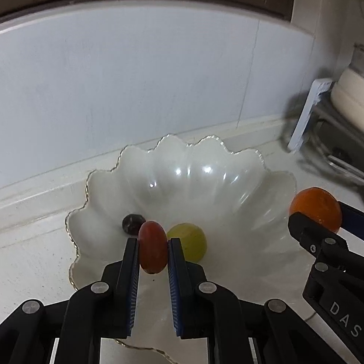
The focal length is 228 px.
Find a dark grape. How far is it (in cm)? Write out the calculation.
Position in the image: (132, 223)
Edges: (126, 234), (137, 214)
Span in the image = √((137 - 126)² + (234 - 214)²) = 23 px
Real span ≈ 2.7 cm
Depth = focal length × real span / span in the image = 228 × 2.7 / 23 = 26.8 cm
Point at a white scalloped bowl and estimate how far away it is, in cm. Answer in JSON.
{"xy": [229, 172], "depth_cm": 30.7}
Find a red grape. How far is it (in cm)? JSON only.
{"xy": [152, 246], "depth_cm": 11.2}
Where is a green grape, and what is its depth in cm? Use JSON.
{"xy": [191, 241], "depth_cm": 22.7}
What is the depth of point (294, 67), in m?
0.33
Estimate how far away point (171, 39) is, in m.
0.22
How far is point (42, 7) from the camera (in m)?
0.18
